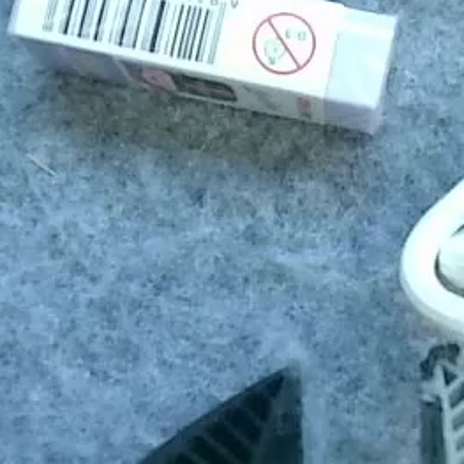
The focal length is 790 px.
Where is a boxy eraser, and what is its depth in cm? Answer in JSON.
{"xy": [202, 39], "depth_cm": 12.3}
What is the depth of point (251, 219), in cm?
13.9
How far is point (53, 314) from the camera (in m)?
0.137
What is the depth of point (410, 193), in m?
0.140
